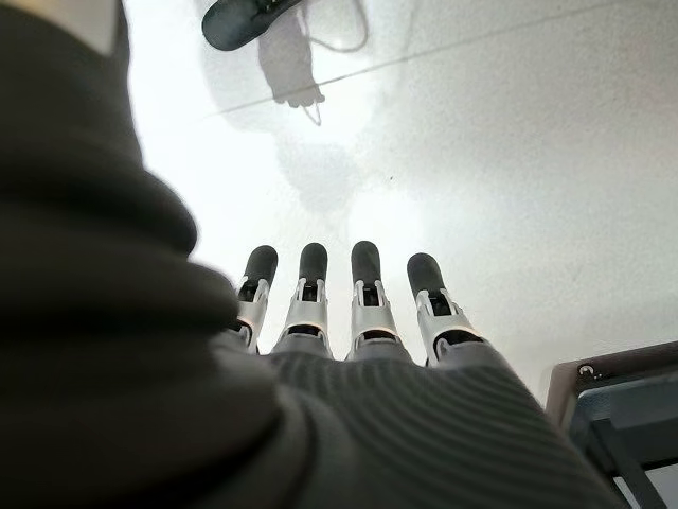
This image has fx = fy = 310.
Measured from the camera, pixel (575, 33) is 42.4 cm away.
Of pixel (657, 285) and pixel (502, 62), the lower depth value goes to pixel (502, 62).
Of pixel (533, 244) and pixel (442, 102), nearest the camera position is pixel (442, 102).
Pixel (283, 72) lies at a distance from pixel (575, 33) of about 40.9 cm.
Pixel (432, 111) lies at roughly 46.7 cm from the camera.
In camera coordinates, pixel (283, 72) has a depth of 45.5 cm.
